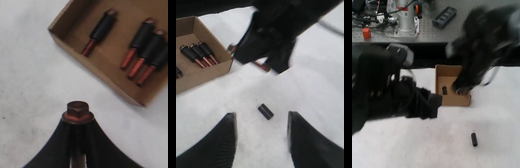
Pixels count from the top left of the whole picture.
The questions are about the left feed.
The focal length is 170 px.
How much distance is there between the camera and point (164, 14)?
240mm

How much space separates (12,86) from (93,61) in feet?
0.400

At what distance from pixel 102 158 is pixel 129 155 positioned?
200 millimetres

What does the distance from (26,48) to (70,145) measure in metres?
0.179

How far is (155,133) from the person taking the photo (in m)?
0.251

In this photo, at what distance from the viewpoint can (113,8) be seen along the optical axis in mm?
236

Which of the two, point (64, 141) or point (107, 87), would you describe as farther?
point (107, 87)

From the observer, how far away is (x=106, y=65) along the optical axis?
242 mm

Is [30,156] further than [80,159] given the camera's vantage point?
Yes

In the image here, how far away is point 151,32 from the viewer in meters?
0.236

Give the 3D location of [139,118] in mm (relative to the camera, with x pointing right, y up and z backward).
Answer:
(78, -48, -250)

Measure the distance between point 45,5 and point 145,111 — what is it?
20.4 centimetres

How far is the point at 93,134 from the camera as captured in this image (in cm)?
9.1

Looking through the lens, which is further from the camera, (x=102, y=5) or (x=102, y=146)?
(x=102, y=5)

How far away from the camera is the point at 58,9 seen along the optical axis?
0.237 m

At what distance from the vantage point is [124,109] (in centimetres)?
24.9

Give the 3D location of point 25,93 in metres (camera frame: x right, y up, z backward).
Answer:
(-0.084, -0.013, -0.245)
